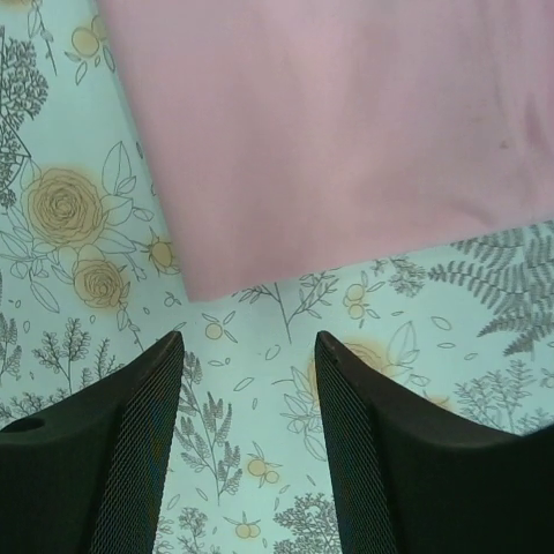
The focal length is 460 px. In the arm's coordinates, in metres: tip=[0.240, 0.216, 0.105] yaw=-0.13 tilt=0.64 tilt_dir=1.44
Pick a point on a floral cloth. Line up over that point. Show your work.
Floral cloth: at (32, 266)
Spot straight below the gripper: (251, 280)
Error right in the image ≈ -0.113 m
Error up in the image ≈ 0.007 m
Image right, in the arm's axes = (cos(yaw), sin(yaw)) = (cos(-0.13), sin(-0.13)) = (0.992, -0.130)
Image up, in the arm's axes = (-sin(yaw), cos(yaw)) = (0.130, 0.992)
Move = error right × image right + error up × image up = -0.113 × (0.992, -0.130) + 0.007 × (0.130, 0.992) = (-0.111, 0.022) m
Goal = tip + move = (0.240, 0.216) + (-0.111, 0.022) = (0.129, 0.238) m
Length of the move = √((-0.111)² + 0.022²) = 0.113 m
Lined up before moving (within 0.02 m)? 0.113 ≥ 0.02, so no
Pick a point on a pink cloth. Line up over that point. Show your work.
Pink cloth: at (319, 133)
Spot straight below the gripper: (251, 280)
Error right in the image ≈ 0.032 m
Error up in the image ≈ 0.072 m
Image right, in the arm's axes = (cos(yaw), sin(yaw)) = (cos(-0.13), sin(-0.13)) = (0.992, -0.130)
Image up, in the arm's axes = (-sin(yaw), cos(yaw)) = (0.130, 0.992)
Move = error right × image right + error up × image up = 0.032 × (0.992, -0.130) + 0.072 × (0.130, 0.992) = (0.041, 0.067) m
Goal = tip + move = (0.240, 0.216) + (0.041, 0.067) = (0.281, 0.283) m
Length of the move = √(0.041² + 0.067²) = 0.079 m
Lined up before moving (within 0.02 m)? 0.079 ≥ 0.02, so no
